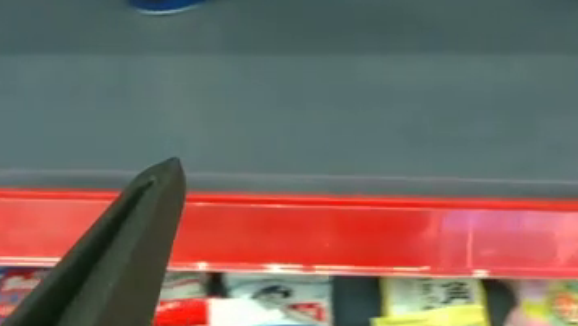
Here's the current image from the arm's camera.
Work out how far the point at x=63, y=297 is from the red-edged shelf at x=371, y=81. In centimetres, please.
25.0 centimetres.

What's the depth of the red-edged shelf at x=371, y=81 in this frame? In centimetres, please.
31.5 centimetres.

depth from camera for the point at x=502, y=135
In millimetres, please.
266 millimetres.

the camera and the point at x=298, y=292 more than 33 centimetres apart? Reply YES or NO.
YES.

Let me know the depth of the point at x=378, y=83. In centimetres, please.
31.3 centimetres.

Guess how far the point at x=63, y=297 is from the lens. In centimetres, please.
9.1 centimetres.

